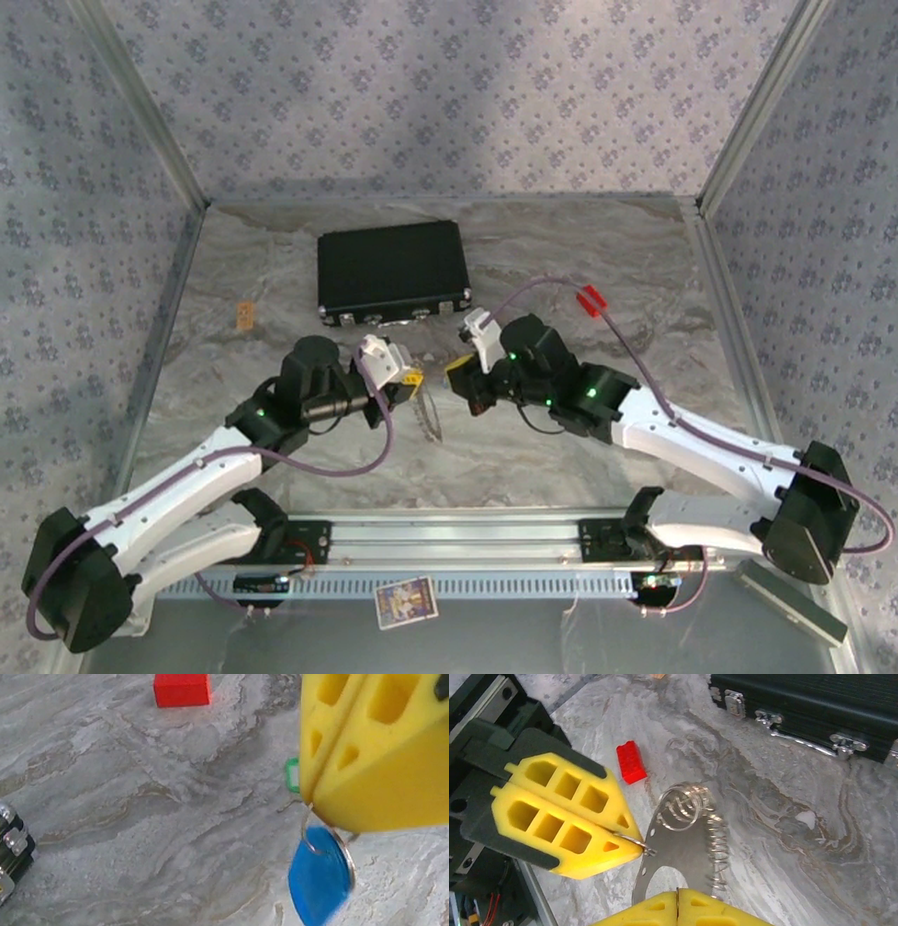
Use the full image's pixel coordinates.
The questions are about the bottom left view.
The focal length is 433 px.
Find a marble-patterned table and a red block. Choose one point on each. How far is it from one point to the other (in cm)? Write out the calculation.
Marble-patterned table: at (160, 820), depth ≈ 37.7 cm
Red block: at (183, 687), depth ≈ 47.4 cm
Difference across the image ≈ 14.9 cm
Depth difference = 47.4 - 37.7 = 9.7 cm
Distance = √(difference across the image² + depth difference²) = √(14.9² + 9.7²) = 17.8 cm
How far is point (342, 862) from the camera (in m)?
0.100
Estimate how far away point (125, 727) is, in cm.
47.0
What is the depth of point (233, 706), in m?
0.487
